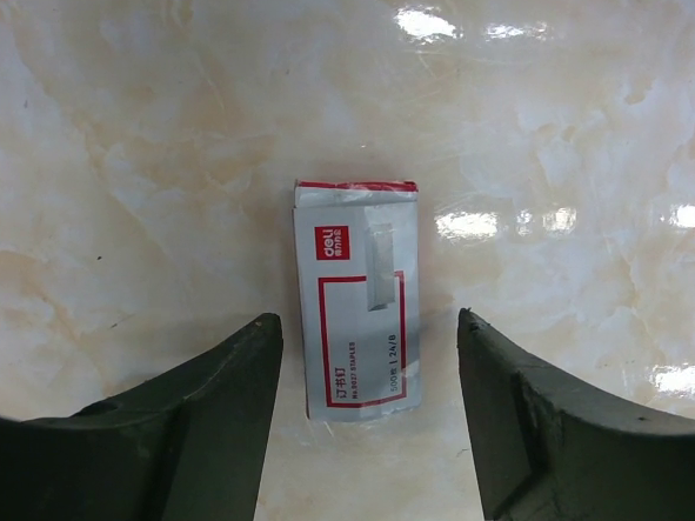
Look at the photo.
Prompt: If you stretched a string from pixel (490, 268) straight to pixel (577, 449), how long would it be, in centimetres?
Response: 10.1 cm.

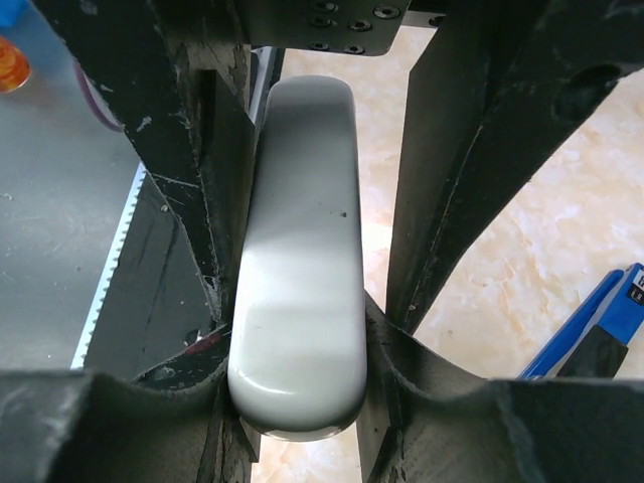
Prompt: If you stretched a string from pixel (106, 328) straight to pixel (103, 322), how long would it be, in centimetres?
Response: 0.7 cm.

